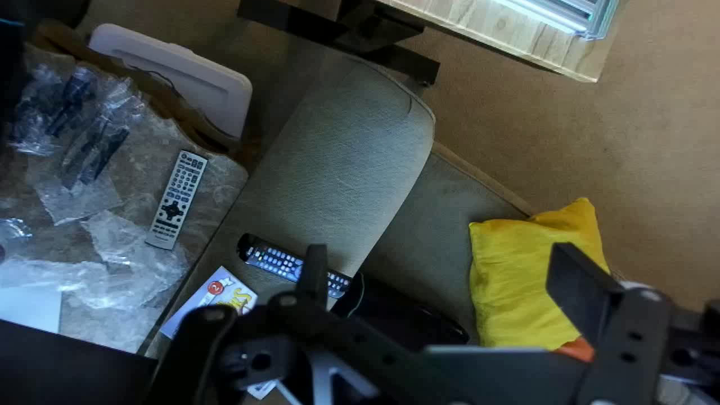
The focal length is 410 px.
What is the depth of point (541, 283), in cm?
104.6
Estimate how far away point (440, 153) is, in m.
1.06
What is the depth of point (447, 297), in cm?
112.7
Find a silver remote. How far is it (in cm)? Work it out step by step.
Pixel: (177, 199)
Edges: (157, 247), (194, 153)
Size in the image = sqrt((194 - 157)^2 + (247 - 153)^2) = 101 px
Physical size: about 19.4 cm
Depth = focal length * physical size / size in the image = 410 * 19.4 / 101 = 78.8 cm
